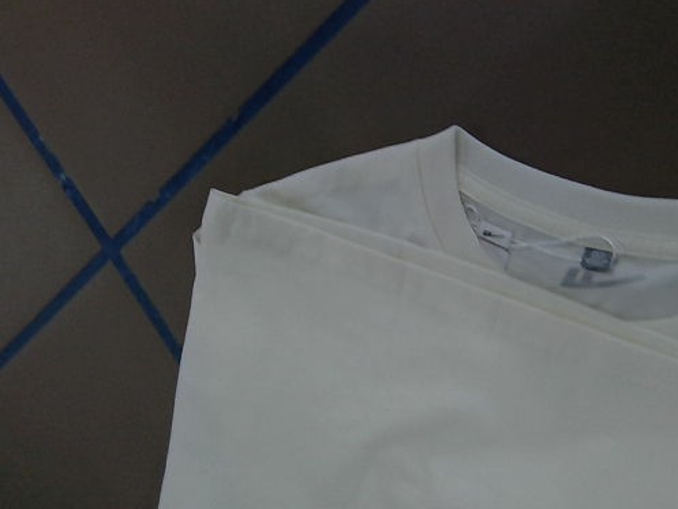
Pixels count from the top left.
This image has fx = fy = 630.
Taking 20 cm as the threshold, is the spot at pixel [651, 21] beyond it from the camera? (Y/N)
Y

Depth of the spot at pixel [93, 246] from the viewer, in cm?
44 cm

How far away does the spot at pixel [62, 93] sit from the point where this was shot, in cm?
44 cm

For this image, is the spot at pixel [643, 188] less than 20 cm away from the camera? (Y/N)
N

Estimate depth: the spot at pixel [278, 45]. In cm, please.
36 cm

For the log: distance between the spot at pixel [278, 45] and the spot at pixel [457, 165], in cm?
13 cm

